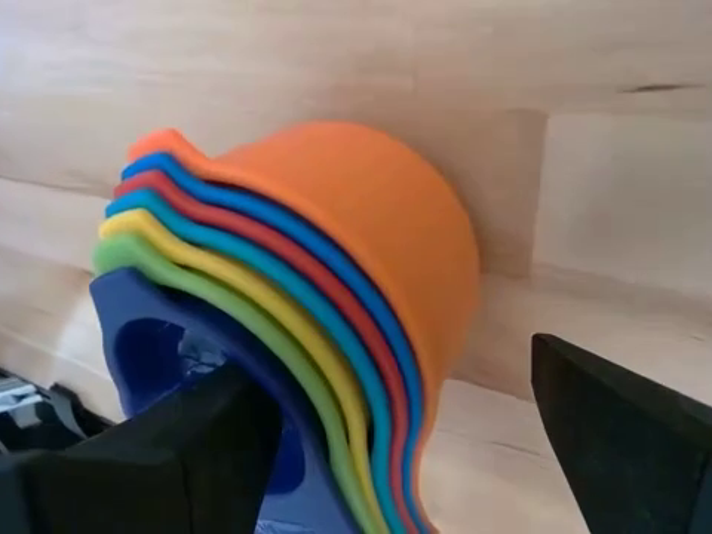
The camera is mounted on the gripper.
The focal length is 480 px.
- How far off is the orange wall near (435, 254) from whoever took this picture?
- About 102 mm from the camera.
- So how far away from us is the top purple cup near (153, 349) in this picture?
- 105 mm, roughly.
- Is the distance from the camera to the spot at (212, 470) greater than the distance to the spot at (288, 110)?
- no
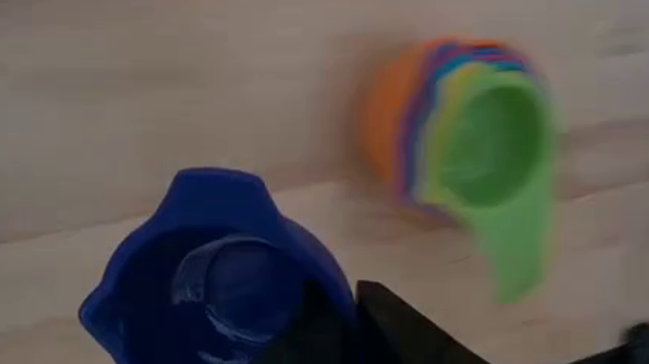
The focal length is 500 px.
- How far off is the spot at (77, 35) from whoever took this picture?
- About 216 mm from the camera.
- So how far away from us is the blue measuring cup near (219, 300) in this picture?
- 117 mm, roughly.
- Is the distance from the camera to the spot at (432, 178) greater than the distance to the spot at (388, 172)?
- no
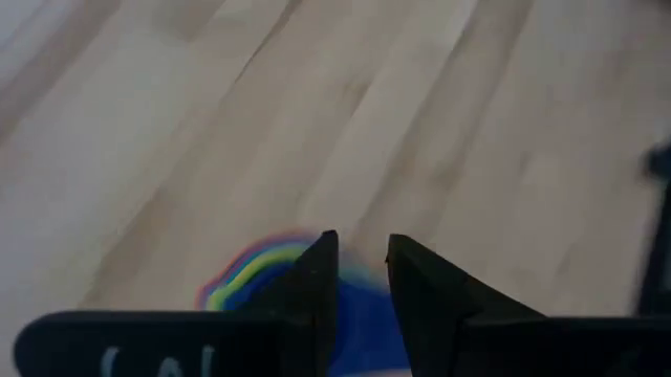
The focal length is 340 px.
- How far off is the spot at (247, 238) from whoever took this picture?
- About 228 mm from the camera.
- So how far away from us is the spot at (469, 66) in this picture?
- 278 mm, roughly.
